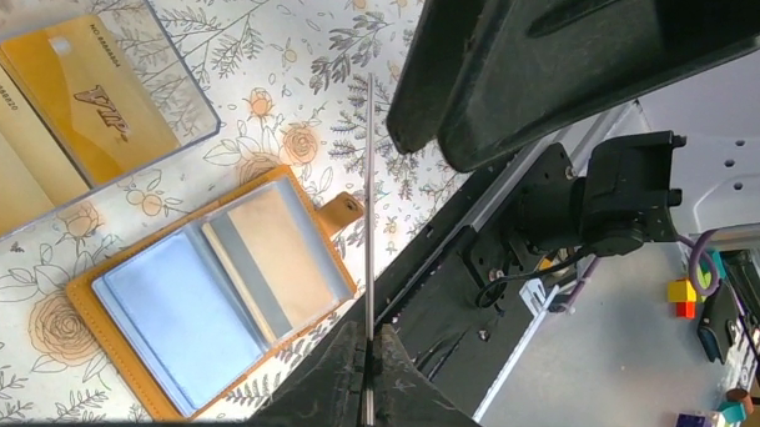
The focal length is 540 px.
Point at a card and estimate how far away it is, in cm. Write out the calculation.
Location: (66, 63)
Edge pixels: (46, 123), (131, 69)
Size in pixels = √((131 − 46)² + (123 − 69)²) = 101 px
Actual size ≈ 5.6 cm
Distance = focal length × actual size ÷ size in pixels = 540 × 5.6 ÷ 101 = 29.9 cm
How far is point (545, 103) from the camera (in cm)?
13.2
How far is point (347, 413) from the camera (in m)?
0.084
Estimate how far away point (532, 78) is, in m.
0.128
